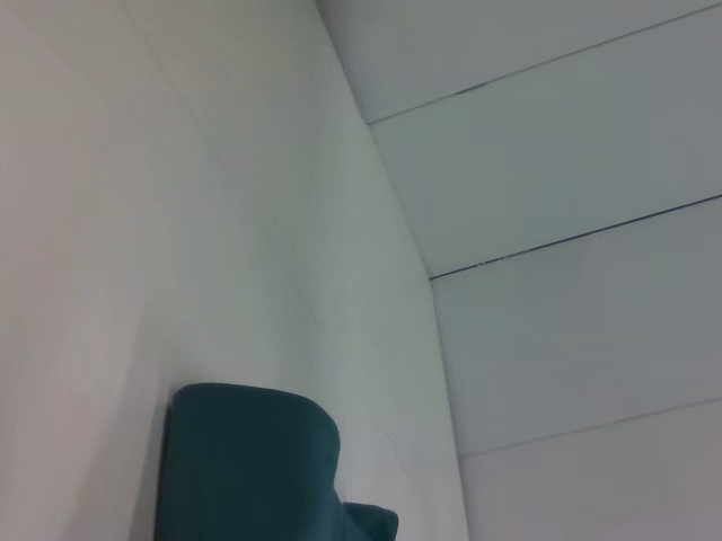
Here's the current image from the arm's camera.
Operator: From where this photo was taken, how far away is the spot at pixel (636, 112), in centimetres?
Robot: approx. 106.4 cm
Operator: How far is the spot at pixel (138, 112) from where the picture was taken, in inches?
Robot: approx. 14.0 in
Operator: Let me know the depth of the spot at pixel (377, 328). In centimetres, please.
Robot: approx. 76.5 cm
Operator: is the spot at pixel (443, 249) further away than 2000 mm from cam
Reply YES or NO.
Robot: NO
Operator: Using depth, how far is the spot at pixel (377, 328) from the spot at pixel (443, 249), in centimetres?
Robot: approx. 53.4 cm
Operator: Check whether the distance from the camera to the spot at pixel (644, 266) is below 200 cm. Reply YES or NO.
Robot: YES
